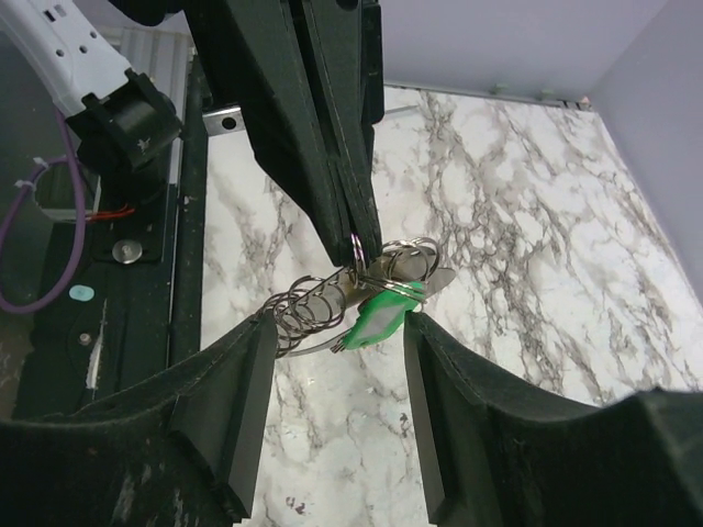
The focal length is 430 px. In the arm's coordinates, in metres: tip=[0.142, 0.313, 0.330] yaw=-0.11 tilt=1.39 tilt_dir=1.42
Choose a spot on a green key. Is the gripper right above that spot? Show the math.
Green key: pixel (380, 313)
Where the gripper would land: (337, 323)
Gap right in the image ≈ 0.014 m
Gap up in the image ≈ 0.003 m
Image right, in the arm's axes = (cos(yaw), sin(yaw)) = (cos(-0.11), sin(-0.11)) = (0.994, -0.110)
Image up, in the arm's axes = (-sin(yaw), cos(yaw)) = (0.110, 0.994)
Move = gap right * image right + gap up * image up = 0.014 * (0.994, -0.110) + 0.003 * (0.110, 0.994) = (0.014, 0.001) m
Goal = tip + move = (0.142, 0.313) + (0.014, 0.001) = (0.156, 0.314) m
Distance to move = sqrt(0.014^2 + 0.001^2) = 0.014 m
Lined up (within 0.02 m)? 0.014 < 0.02, so yes
